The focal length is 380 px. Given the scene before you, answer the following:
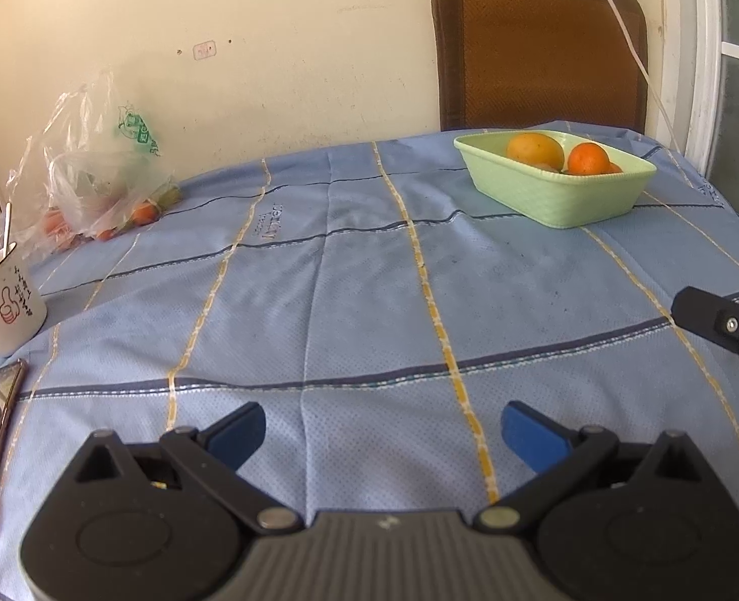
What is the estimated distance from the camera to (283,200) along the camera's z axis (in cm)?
41.0

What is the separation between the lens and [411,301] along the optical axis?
0.238 metres

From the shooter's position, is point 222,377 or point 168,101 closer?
point 222,377

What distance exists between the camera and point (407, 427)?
165mm

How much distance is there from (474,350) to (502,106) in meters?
0.444

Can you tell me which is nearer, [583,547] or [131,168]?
[583,547]

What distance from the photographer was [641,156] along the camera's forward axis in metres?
0.455

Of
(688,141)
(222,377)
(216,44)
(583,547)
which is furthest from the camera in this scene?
(688,141)

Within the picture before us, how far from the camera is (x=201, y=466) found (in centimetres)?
7.3

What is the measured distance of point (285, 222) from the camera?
14.09 inches

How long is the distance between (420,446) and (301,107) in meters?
0.490

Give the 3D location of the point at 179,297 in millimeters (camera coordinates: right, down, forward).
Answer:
(-149, -3, 269)

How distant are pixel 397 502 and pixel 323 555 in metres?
0.099

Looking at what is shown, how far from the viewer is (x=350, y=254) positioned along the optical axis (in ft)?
0.955

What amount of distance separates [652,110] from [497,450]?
27.29 inches

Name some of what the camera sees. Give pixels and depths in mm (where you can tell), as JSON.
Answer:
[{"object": "clear plastic bag", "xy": [91, 173]}, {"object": "green basket", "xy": [555, 198], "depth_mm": 271}, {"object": "bench", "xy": [359, 284], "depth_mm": 258}]

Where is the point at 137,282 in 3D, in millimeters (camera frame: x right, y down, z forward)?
(-218, -19, 304)

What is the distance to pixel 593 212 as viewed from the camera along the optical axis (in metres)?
0.285
